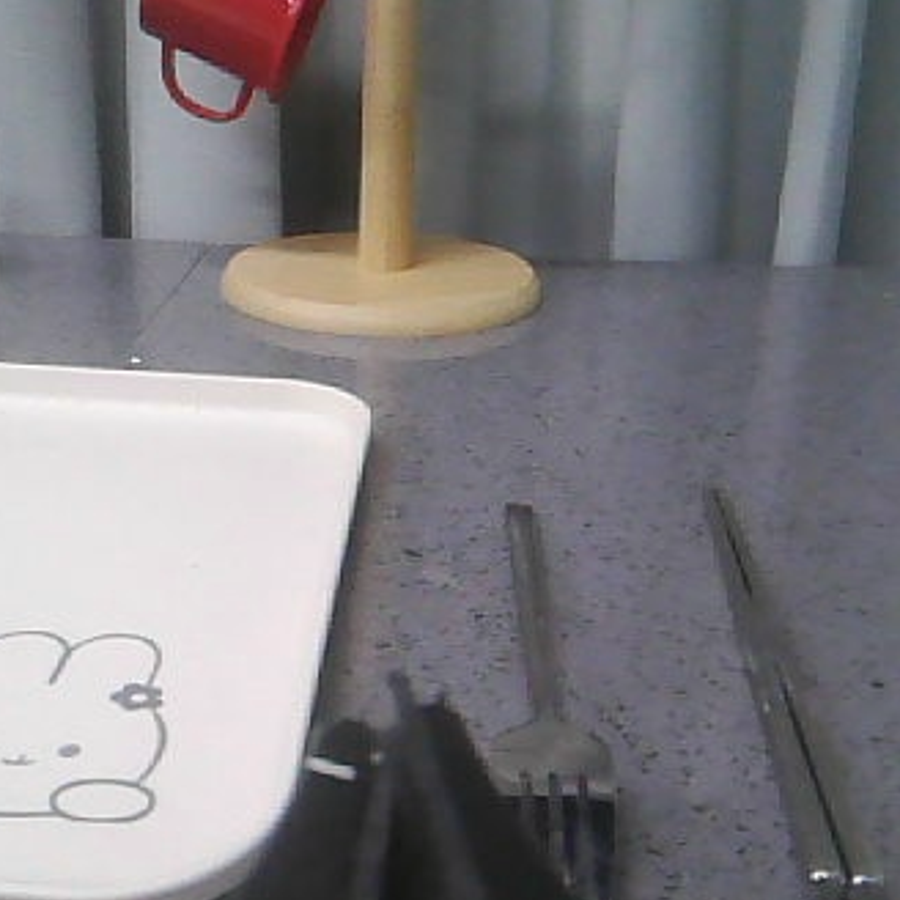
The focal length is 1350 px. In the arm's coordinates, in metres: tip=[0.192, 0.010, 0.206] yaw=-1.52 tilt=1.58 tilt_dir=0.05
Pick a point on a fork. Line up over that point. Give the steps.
Fork: at (544, 698)
Spot straight below the gripper: below the picture
Offset right in the picture ≈ 0.036 m
Offset up in the picture ≈ 0.173 m
Picture right, in the arm's axes = (cos(yaw), sin(yaw)) = (cos(-1.52), sin(-1.52)) = (0.051, -0.999)
Picture up, in the arm's axes = (-sin(yaw), cos(yaw)) = (0.999, 0.051)
Move = offset right * picture right + offset up * picture up = 0.036 * (0.051, -0.999) + 0.173 * (0.999, 0.051) = (0.175, -0.027) m
Goal = tip + move = (0.192, 0.010) + (0.175, -0.027) = (0.367, -0.017) m
Distance to move = sqrt(0.175^2 + (-0.027)^2) = 0.177 m
Lined up before the move (within 0.02 m)? 0.177 >= 0.02, so no
